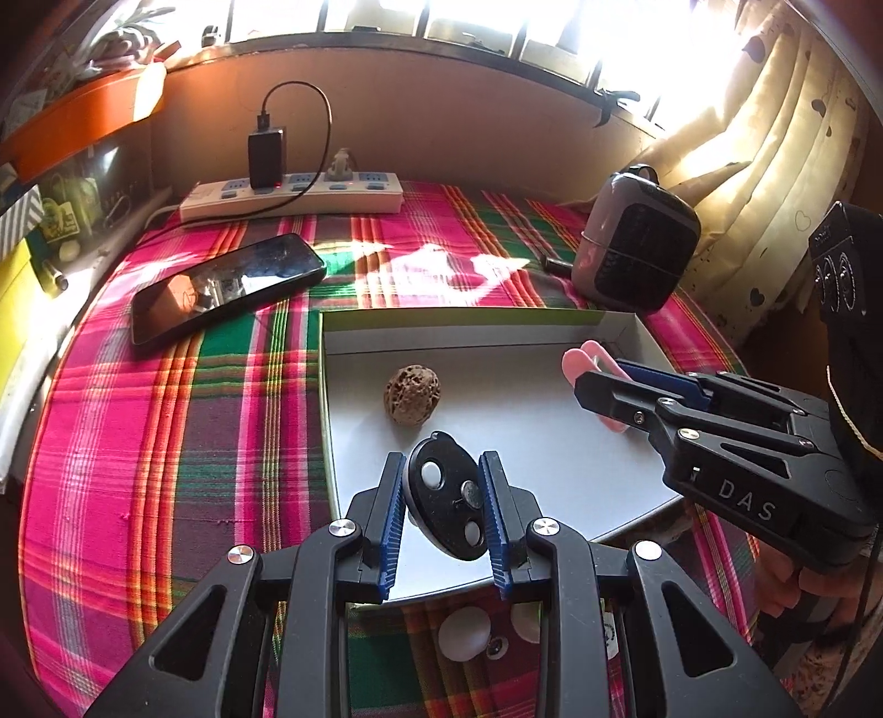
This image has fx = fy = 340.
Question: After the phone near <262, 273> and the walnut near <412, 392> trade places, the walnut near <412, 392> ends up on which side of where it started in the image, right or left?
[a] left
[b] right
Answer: a

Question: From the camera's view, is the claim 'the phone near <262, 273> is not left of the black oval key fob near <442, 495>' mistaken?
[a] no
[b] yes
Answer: b

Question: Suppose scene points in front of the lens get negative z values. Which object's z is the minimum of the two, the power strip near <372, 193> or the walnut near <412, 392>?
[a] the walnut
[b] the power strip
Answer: b

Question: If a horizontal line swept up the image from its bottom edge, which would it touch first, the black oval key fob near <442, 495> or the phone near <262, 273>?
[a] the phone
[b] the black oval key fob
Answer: b

